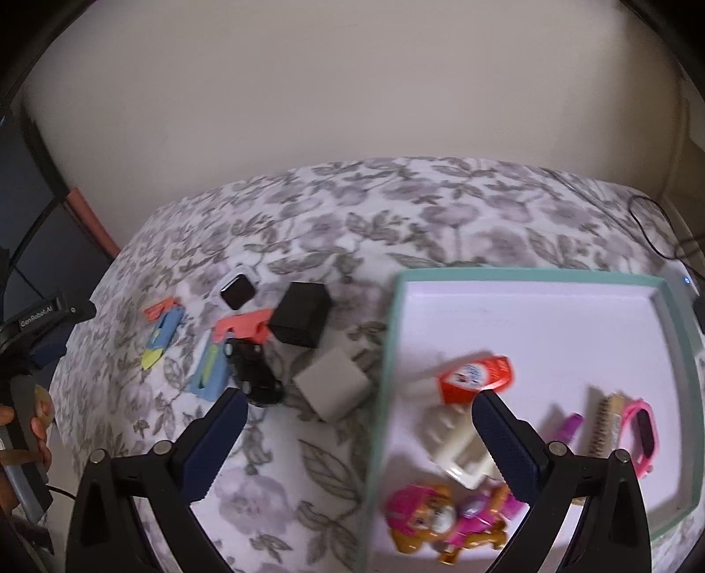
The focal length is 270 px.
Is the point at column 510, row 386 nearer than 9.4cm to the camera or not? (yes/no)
No
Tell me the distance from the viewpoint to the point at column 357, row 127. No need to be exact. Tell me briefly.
Depth: 38cm.
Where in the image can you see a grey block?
column 332, row 383
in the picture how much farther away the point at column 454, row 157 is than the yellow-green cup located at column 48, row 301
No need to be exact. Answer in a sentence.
I can't spot any yellow-green cup.
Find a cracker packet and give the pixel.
I can't answer that: there isn't a cracker packet in the photo.
